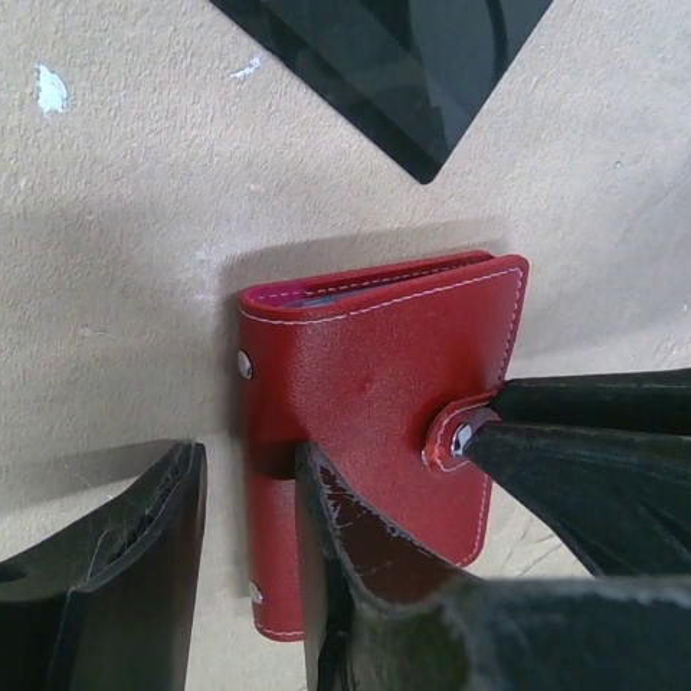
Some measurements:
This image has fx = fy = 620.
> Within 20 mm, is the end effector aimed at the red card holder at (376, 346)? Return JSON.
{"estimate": false}
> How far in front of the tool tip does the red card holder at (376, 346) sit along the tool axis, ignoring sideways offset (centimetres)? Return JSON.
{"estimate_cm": 1.6}
